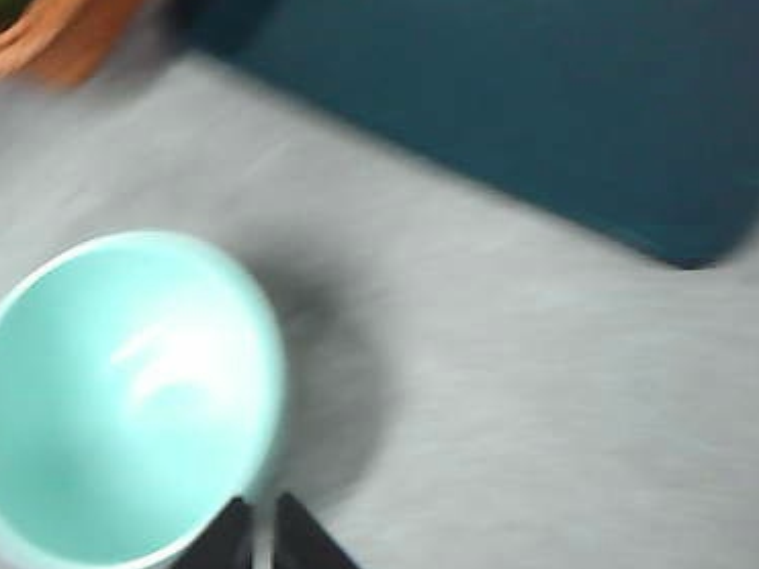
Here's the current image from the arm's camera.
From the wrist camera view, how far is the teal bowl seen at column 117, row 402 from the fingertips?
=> Looks like 255 mm.
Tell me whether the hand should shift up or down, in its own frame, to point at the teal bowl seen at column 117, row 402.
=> It's down.
